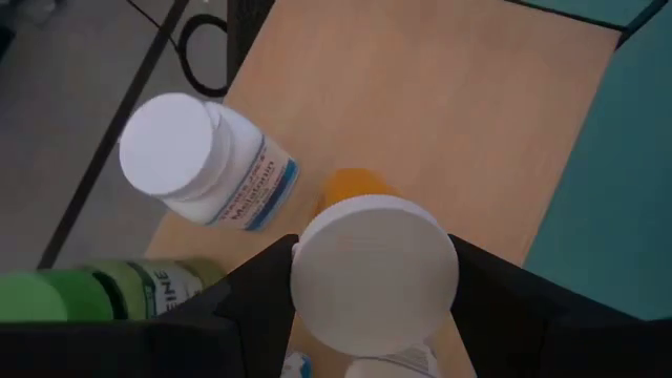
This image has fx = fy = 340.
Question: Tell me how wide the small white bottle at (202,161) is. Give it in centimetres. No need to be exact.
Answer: About 5 centimetres

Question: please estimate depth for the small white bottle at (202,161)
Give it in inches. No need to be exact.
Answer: About 4 inches

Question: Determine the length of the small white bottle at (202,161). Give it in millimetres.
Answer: About 79 millimetres

